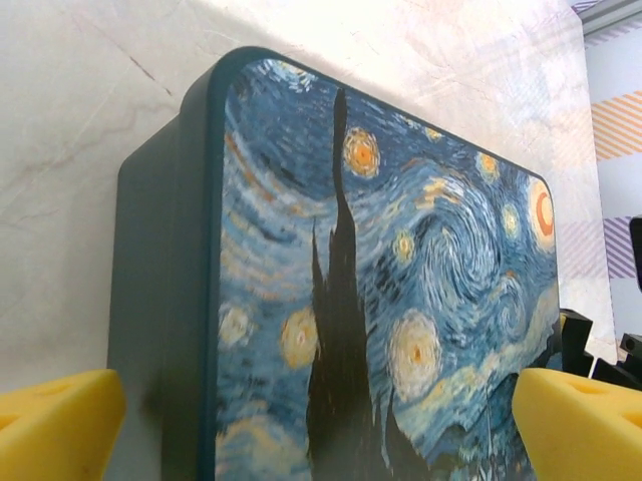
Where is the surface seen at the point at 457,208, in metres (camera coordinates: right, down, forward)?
(0.045, -0.010, 0.125)

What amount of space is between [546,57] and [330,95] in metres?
0.460

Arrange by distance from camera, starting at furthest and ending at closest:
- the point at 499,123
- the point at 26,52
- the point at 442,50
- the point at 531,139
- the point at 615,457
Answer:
the point at 531,139
the point at 499,123
the point at 442,50
the point at 26,52
the point at 615,457

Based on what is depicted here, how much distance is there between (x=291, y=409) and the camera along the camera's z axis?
0.255 feet

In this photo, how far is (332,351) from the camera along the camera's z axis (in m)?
0.086

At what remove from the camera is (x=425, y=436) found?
0.344 ft

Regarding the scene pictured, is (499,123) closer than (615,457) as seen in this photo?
No

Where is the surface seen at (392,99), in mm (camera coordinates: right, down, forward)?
(47, -85, 236)

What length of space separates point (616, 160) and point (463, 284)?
2.013 feet

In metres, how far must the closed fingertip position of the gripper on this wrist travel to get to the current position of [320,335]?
0.018

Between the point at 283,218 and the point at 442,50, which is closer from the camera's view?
the point at 283,218

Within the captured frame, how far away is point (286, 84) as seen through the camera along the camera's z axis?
0.083 meters

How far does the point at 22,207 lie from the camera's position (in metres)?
0.113

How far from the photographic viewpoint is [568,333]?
0.214 m

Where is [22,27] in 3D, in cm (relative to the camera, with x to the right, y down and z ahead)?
(-8.8, -6.4, 11.7)

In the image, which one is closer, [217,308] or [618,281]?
[217,308]

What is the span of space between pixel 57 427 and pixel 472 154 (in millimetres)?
136

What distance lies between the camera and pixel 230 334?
0.070 metres

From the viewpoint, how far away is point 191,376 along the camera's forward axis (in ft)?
0.229

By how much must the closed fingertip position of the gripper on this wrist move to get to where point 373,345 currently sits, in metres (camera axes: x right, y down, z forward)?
(0.013, -0.010, 0.002)

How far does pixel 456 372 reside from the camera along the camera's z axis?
0.117m

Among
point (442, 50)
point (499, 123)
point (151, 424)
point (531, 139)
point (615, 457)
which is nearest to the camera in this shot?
point (615, 457)

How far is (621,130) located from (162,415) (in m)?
0.714

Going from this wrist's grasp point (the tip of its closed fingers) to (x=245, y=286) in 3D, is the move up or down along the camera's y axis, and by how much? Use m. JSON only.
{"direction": "up", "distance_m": 0.027}

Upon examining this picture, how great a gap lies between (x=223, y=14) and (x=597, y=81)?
2.132 ft

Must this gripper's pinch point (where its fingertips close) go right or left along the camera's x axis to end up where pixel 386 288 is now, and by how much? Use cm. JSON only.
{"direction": "right", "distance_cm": 1.7}

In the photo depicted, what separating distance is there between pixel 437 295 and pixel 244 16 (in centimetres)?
14.3
